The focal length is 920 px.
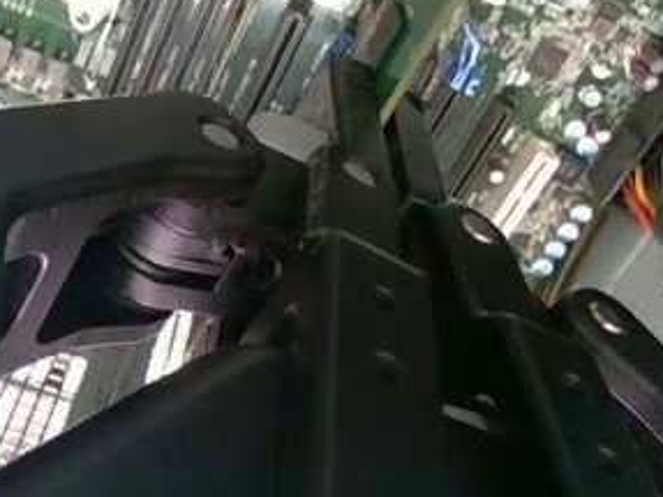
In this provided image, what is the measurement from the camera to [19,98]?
0.332 metres

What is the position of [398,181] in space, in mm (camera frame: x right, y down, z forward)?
(10, -10, 140)

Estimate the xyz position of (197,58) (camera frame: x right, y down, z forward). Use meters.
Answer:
(-0.048, -0.068, 0.321)

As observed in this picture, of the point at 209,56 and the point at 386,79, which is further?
the point at 209,56

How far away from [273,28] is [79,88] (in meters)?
0.077

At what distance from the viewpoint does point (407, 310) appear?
0.095 meters

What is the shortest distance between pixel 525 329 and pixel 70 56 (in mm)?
260

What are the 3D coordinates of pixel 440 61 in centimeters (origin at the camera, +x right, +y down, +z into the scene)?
(3.8, -6.6, 31.8)

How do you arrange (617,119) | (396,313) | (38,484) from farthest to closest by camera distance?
(617,119) > (396,313) > (38,484)

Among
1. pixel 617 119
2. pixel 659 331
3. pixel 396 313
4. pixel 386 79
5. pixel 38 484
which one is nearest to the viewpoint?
pixel 38 484

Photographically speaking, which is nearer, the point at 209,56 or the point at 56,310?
the point at 56,310

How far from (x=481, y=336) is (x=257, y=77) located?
0.233 metres

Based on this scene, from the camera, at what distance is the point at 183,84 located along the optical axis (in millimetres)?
325

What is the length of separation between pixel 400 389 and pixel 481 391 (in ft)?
0.075

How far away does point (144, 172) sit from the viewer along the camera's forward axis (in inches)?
3.99

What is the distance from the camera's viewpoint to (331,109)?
0.143m

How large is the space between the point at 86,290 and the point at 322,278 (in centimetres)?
3.0

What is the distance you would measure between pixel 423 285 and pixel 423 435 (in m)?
0.025

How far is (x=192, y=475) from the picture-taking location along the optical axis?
0.072 meters

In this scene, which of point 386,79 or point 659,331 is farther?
point 659,331

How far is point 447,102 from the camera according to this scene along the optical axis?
0.322 meters

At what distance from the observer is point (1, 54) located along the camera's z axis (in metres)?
0.318

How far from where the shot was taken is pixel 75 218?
9.4cm
